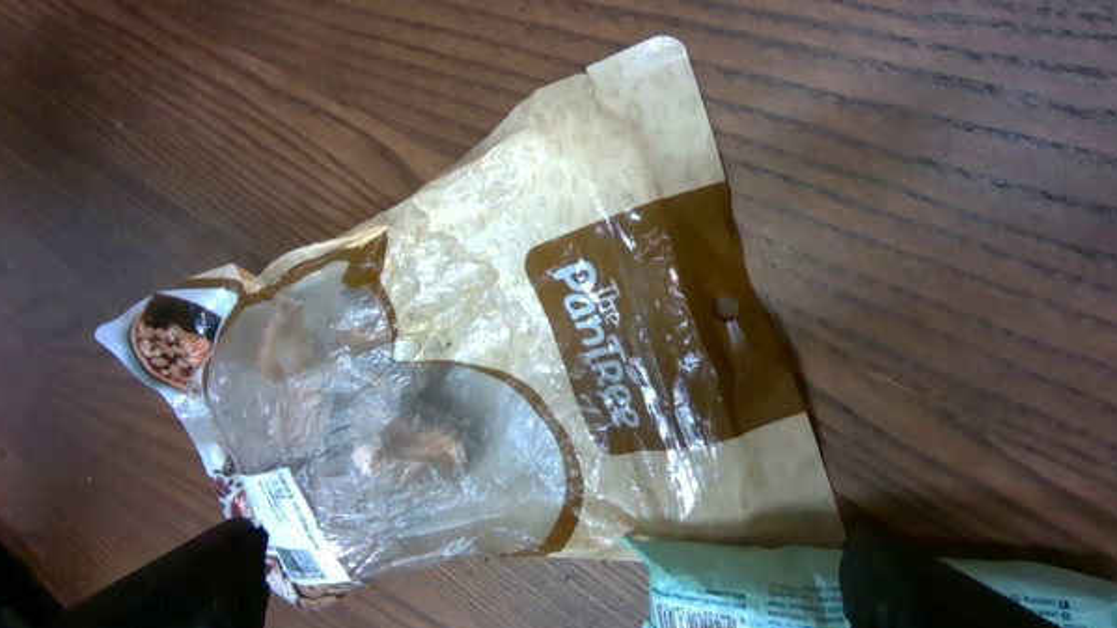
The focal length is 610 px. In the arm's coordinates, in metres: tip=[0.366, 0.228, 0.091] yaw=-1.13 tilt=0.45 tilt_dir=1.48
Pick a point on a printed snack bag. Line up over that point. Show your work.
Printed snack bag: pixel (489, 381)
Going straight down, the gripper lands at: (687, 397)
Error right in the picture ~ -0.062 m
Error up in the picture ~ -0.001 m
Picture right, in the arm's axes = (cos(yaw), sin(yaw)) = (cos(-1.13), sin(-1.13)) = (0.427, -0.904)
Picture up, in the arm's axes = (-sin(yaw), cos(yaw)) = (0.904, 0.427)
Move = error right * picture right + error up * picture up = -0.062 * (0.427, -0.904) + (-0.001) * (0.904, 0.427) = (-0.027, 0.056) m
New position = tip + move = (0.366, 0.228) + (-0.027, 0.056) = (0.339, 0.284) m
Distance to move = sqrt((-0.027)**2 + 0.056**2) = 0.062 m
Lined up before moving (within 0.02 m)? 0.062 >= 0.02, so no
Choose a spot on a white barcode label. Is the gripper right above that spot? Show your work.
White barcode label: pixel (299, 543)
Going straight down, the gripper lands at: (687, 397)
Error right in the picture ~ -0.134 m
Error up in the picture ~ -0.065 m
Picture right, in the arm's axes = (cos(yaw), sin(yaw)) = (cos(-1.13), sin(-1.13)) = (0.427, -0.904)
Picture up, in the arm's axes = (-sin(yaw), cos(yaw)) = (0.904, 0.427)
Move = error right * picture right + error up * picture up = -0.134 * (0.427, -0.904) + (-0.065) * (0.904, 0.427) = (-0.116, 0.093) m
New position = tip + move = (0.366, 0.228) + (-0.116, 0.093) = (0.250, 0.321) m
Distance to move = sqrt((-0.116)**2 + 0.093**2) = 0.149 m
Lined up (within 0.02 m)? 0.149 >= 0.02, so no
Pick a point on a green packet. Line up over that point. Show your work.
Green packet: pixel (746, 606)
Going straight down, the gripper lands at: (687, 397)
Error right in the picture ~ 0.022 m
Error up in the picture ~ -0.052 m
Picture right, in the arm's axes = (cos(yaw), sin(yaw)) = (cos(-1.13), sin(-1.13)) = (0.427, -0.904)
Picture up, in the arm's axes = (-sin(yaw), cos(yaw)) = (0.904, 0.427)
Move = error right * picture right + error up * picture up = 0.022 * (0.427, -0.904) + (-0.052) * (0.904, 0.427) = (-0.038, -0.042) m
New position = tip + move = (0.366, 0.228) + (-0.038, -0.042) = (0.328, 0.186) m
Distance to move = sqrt((-0.038)**2 + (-0.042)**2) = 0.057 m
Lined up before moving (within 0.02 m)? 0.057 >= 0.02, so no
